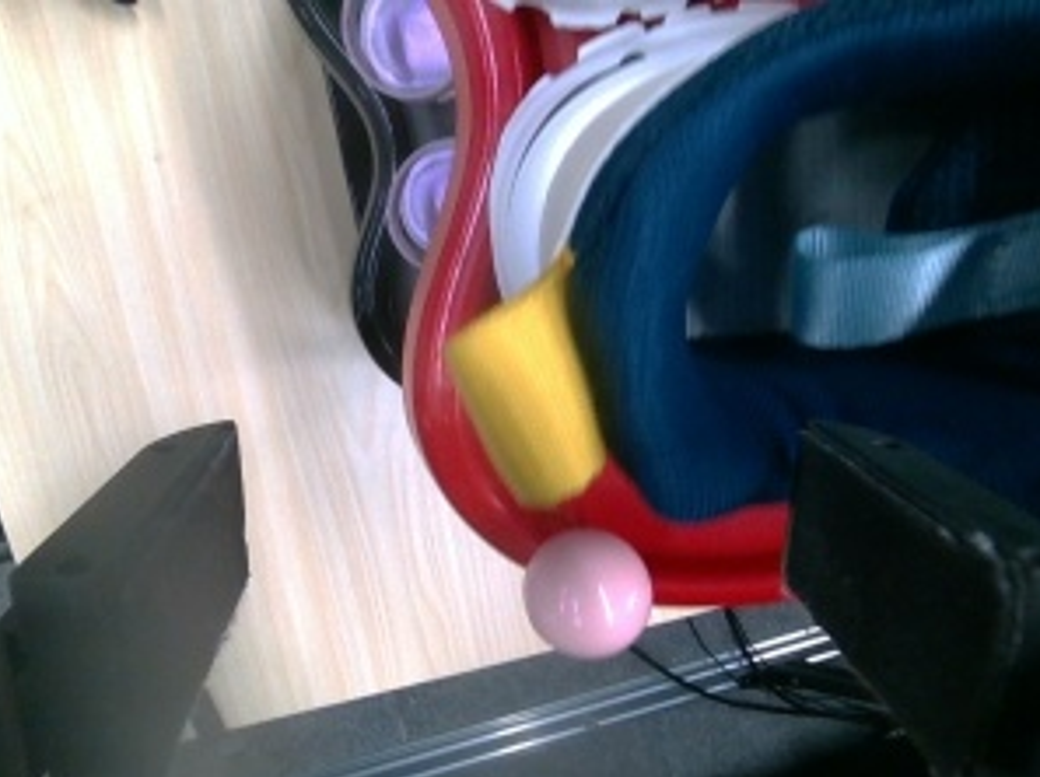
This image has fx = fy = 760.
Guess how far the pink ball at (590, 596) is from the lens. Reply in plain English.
The camera sees the pink ball at (590, 596) at a depth of 7.0 inches.

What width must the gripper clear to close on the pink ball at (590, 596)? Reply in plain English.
The span of the pink ball at (590, 596) from edge to edge is 1.2 inches.

